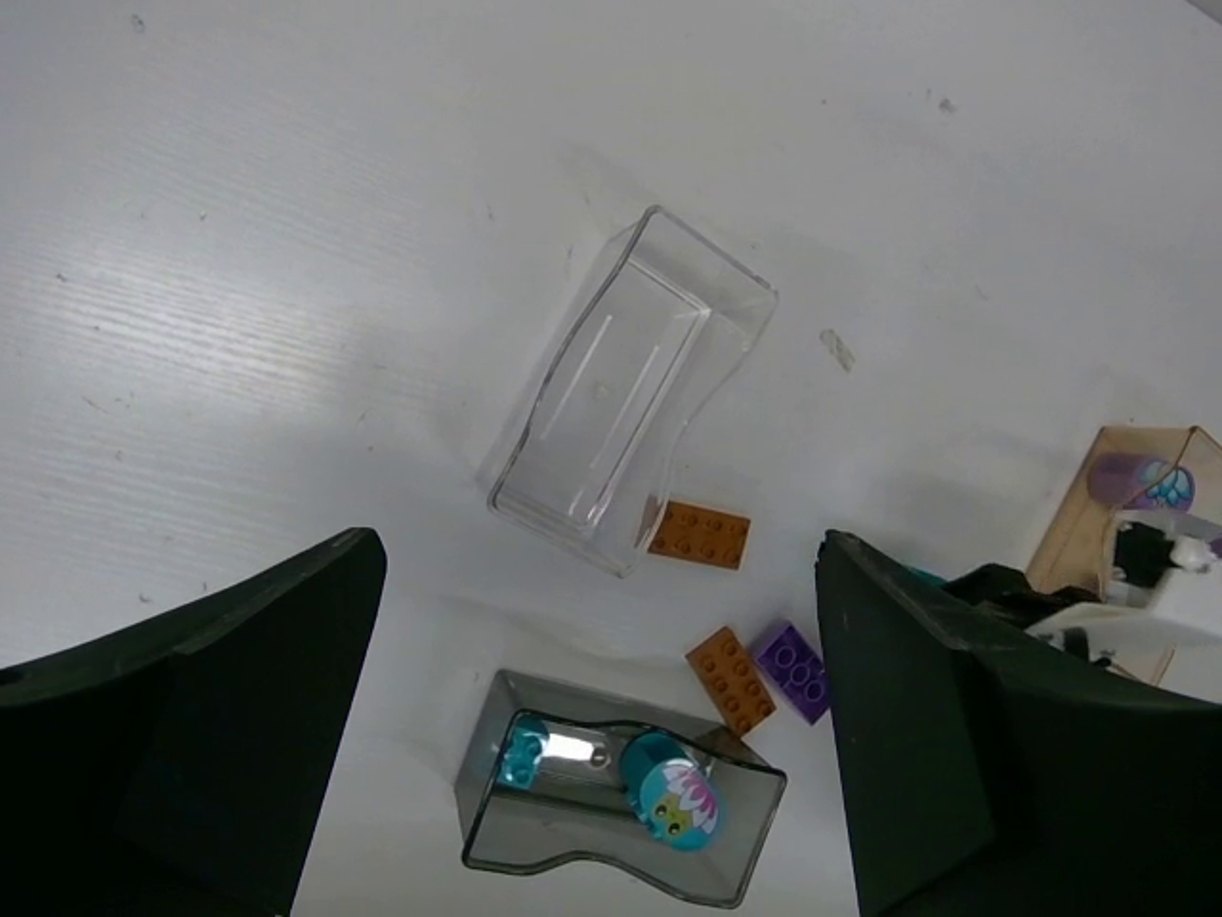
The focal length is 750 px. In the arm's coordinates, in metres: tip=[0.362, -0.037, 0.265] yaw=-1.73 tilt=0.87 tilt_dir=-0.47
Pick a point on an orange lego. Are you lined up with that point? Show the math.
Orange lego: at (722, 663)
Going straight down, the gripper lands at: (436, 463)
Error right in the image ≈ 0.164 m
Error up in the image ≈ -0.121 m
Image right, in the arm's axes = (cos(yaw), sin(yaw)) = (cos(-1.73), sin(-1.73)) = (-0.159, -0.987)
Image up, in the arm's axes = (-sin(yaw), cos(yaw)) = (0.987, -0.159)
Move = error right × image right + error up × image up = 0.164 × (-0.159, -0.987) + (-0.121) × (0.987, -0.159) = (-0.146, -0.143) m
Target = tip + move = (0.362, -0.037) + (-0.146, -0.143) = (0.216, -0.180) m
Distance to move = √((-0.146)² + (-0.143)²) = 0.204 m
Lined up (within 0.02 m)? 0.204 ≥ 0.02, so no
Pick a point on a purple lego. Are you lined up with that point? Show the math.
Purple lego: at (783, 654)
Going straight down, the gripper lands at: (436, 463)
Error right in the image ≈ 0.201 m
Error up in the image ≈ -0.118 m
Image right, in the arm's axes = (cos(yaw), sin(yaw)) = (cos(-1.73), sin(-1.73)) = (-0.159, -0.987)
Image up, in the arm's axes = (-sin(yaw), cos(yaw)) = (0.987, -0.159)
Move = error right × image right + error up × image up = 0.201 × (-0.159, -0.987) + (-0.118) × (0.987, -0.159) = (-0.148, -0.180) m
Target = tip + move = (0.362, -0.037) + (-0.148, -0.180) = (0.214, -0.217) m
Distance to move = √((-0.148)² + (-0.180)²) = 0.233 m
Lined up (within 0.02 m)? 0.233 ≥ 0.02, so no
